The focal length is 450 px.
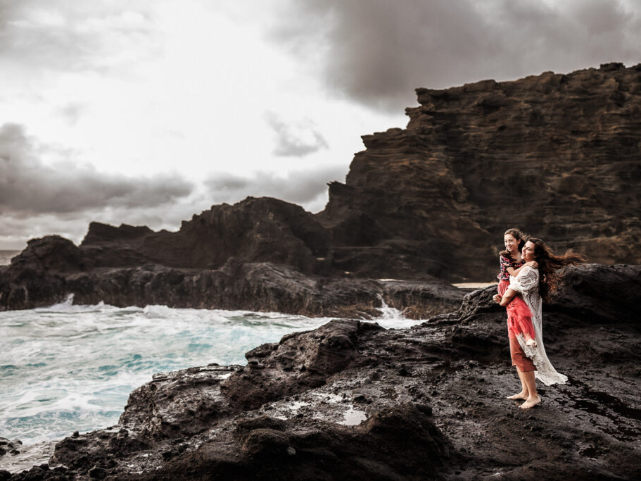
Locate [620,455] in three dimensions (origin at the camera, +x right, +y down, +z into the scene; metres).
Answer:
(1.91, 1.37, 2.82)

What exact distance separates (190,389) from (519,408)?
10.6ft

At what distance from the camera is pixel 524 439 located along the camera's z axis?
10.3ft

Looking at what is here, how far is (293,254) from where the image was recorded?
25.5 meters

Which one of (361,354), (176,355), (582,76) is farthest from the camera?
(582,76)

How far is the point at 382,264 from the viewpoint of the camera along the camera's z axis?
28.0m

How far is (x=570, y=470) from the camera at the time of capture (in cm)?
257

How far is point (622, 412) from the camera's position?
3.66 metres

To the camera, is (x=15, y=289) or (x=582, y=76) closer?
(x=15, y=289)

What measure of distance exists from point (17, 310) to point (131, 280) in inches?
199

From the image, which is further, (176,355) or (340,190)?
(340,190)

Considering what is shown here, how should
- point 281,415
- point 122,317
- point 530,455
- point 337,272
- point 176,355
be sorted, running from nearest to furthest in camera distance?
point 530,455 < point 281,415 < point 176,355 < point 122,317 < point 337,272

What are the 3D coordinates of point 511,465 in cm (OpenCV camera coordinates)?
(121, 143, 284)

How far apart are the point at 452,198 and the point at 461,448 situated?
97.6 ft

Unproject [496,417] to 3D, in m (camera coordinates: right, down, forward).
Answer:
(1.37, 1.37, 3.48)

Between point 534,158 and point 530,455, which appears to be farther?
point 534,158

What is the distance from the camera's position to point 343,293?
67.0ft

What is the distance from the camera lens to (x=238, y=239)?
1107 inches

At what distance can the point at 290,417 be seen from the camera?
357 cm

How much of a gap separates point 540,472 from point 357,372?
88.6 inches

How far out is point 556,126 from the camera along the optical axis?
105 feet

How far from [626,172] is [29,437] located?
115 feet

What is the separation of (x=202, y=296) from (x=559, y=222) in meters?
23.0
